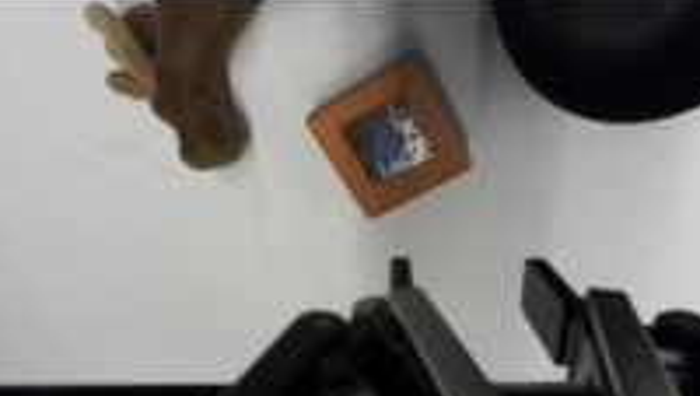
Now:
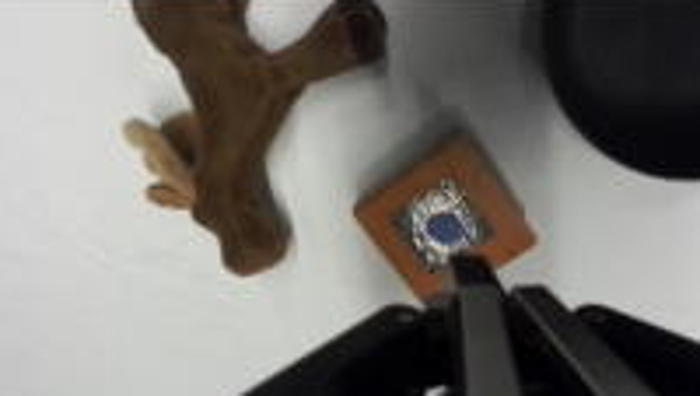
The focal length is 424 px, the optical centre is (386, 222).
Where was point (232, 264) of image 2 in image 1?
[188, 158]
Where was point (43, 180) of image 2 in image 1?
[2, 55]
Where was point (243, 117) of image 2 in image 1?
[204, 13]
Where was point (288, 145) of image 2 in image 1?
[251, 49]
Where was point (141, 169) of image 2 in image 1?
[103, 56]
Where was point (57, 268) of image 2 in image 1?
[19, 146]
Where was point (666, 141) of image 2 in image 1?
[596, 87]
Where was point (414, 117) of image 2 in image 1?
[374, 35]
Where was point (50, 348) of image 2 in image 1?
[14, 224]
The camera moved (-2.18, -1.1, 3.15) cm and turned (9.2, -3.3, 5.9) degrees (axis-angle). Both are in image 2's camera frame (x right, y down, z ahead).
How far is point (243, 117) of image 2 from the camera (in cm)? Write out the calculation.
In image 1: (204, 13)
Lens distortion: small
Corrected for the turn = (204, 13) rotated by (-9.2, 3.3, -5.9) degrees = (226, 112)
Shift in x = 226 − 243 = -17 px
Pixels from centre = 226 − 386 = -160 px
Depth = (focal length × move right − pixels from centre × move ahead) ÷ shift = (424 × (-2.18) − (-160) × 3.15) ÷ (-17) = (-924.32 − (-504)) ÷ (-17) = -420.32 ÷ (-17) = 24.7 cm
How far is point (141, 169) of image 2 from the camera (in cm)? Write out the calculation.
In image 1: (103, 56)
Lens distortion: small
Corrected for the turn = (103, 56) rotated by (-9.2, 3.3, -5.9) degrees = (137, 161)
Shift in y = 161 − 169 = -8 px, too small to triangulate
Depth by eye ≈ 32.0 cm
